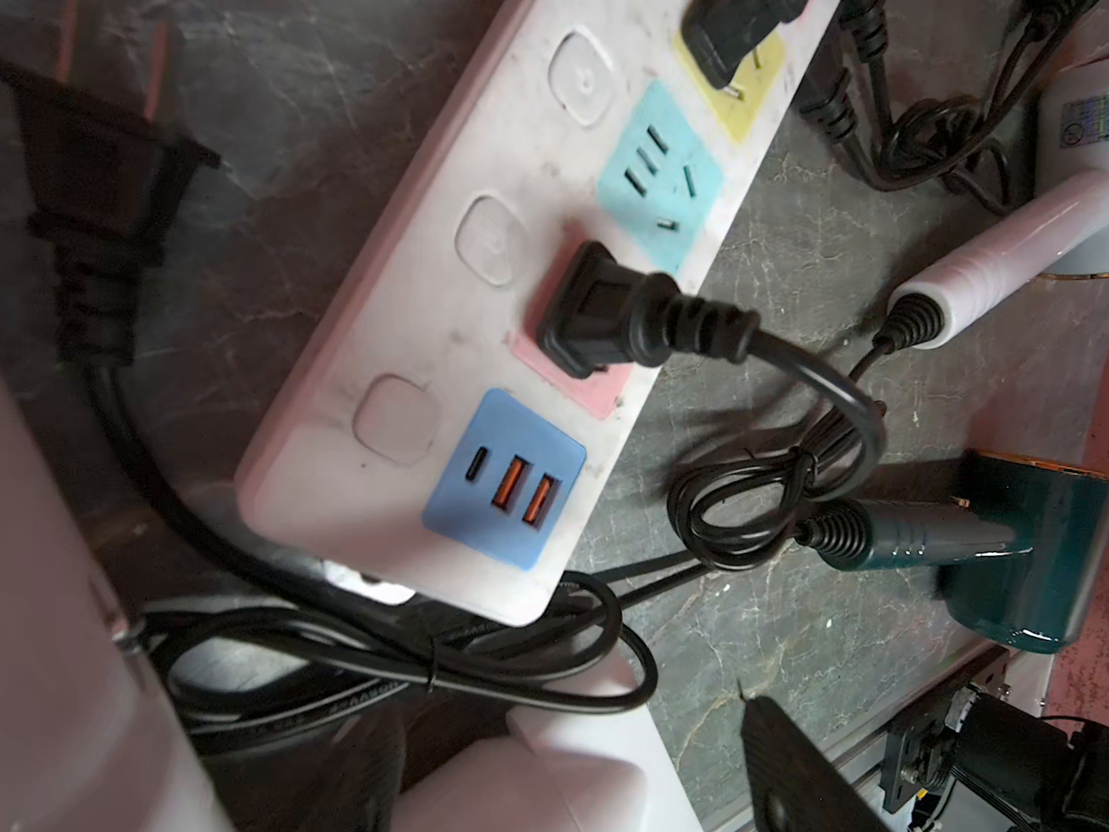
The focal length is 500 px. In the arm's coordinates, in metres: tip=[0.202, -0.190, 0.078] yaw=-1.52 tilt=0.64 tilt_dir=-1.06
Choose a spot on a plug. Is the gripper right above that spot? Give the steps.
Plug: pixel (114, 165)
Going straight down, the gripper lands at: (488, 628)
Offset right in the image ~ -0.059 m
Offset up in the image ~ 0.095 m
Image right, in the arm's axes = (cos(yaw), sin(yaw)) = (cos(-1.52), sin(-1.52)) = (0.051, -0.999)
Image up, in the arm's axes = (-sin(yaw), cos(yaw)) = (0.999, 0.051)
Move = offset right * image right + offset up * image up = -0.059 * (0.051, -0.999) + 0.095 * (0.999, 0.051) = (0.092, 0.064) m
New position = tip + move = (0.202, -0.190) + (0.092, 0.064) = (0.294, -0.126) m
Distance to move = sqrt(0.092**2 + 0.064**2) = 0.112 m
Lined up (within 0.02 m)? 0.112 >= 0.02, so no
